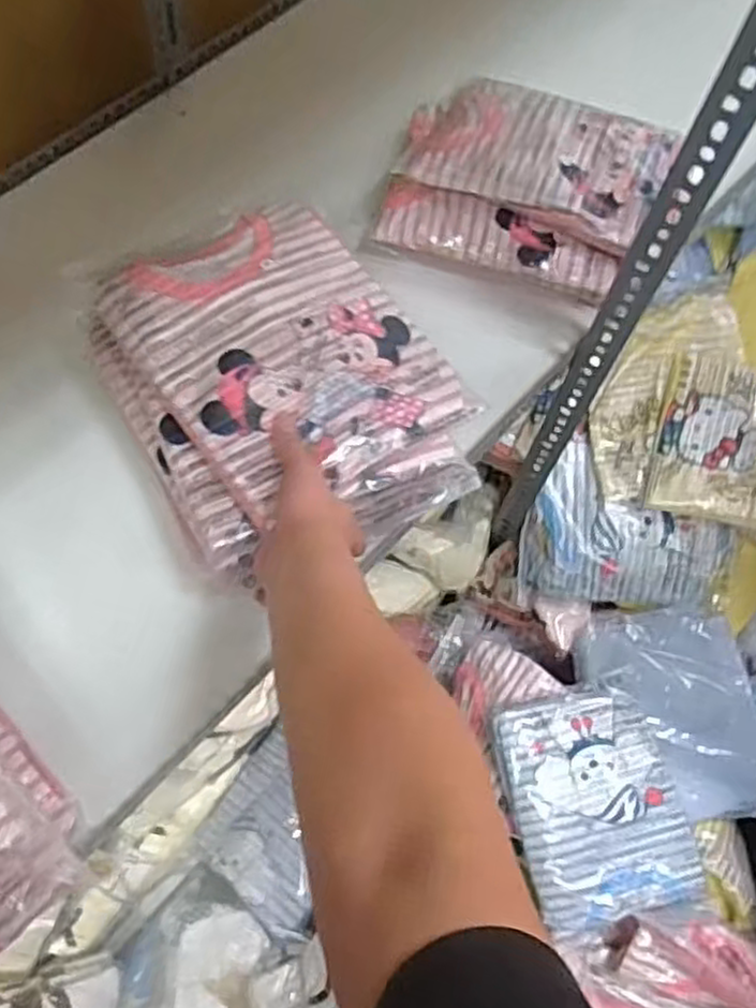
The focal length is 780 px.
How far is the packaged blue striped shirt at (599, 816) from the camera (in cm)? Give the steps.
Opposite edges: (515, 705), (594, 941)
Physical size ≈ 31.8 cm
Size in the image = √((594 - 515)² + (941 - 705)²) = 249 px
Depth = focal length · physical size / size in the image = 780 · 31.8 / 249 = 99.6 cm
